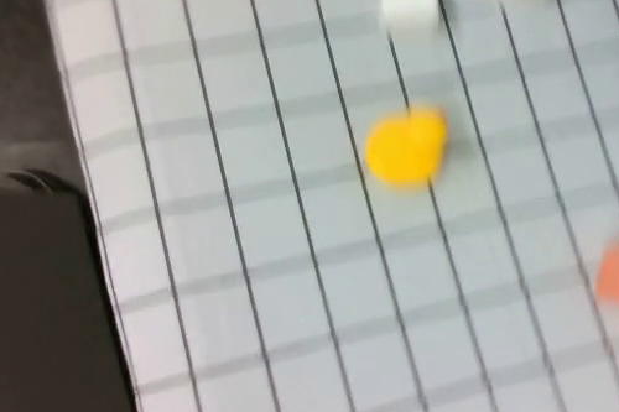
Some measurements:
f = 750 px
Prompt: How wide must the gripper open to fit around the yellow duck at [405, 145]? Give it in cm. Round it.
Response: Roughly 5 cm

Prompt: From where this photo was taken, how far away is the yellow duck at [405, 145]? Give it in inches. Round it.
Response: Roughly 17 in

